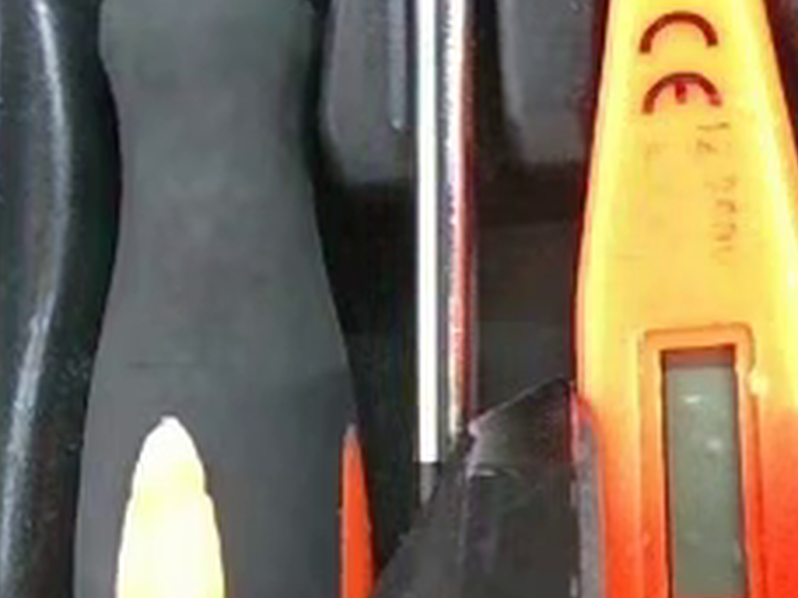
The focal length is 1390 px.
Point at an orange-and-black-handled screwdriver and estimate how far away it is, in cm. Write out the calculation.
Pixel: (201, 522)
Endpoints: (98, 332), (346, 344)
Apparent size = √((346 − 98)² + (344 − 332)²) = 248 px
Real size ≈ 2.0 cm
Depth = focal length × real size ÷ apparent size = 1390 × 2.0 ÷ 248 = 11.2 cm
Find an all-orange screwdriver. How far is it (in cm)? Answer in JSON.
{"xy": [705, 386], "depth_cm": 9.1}
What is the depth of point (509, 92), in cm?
10.9
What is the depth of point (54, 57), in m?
0.115
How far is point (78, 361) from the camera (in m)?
0.115
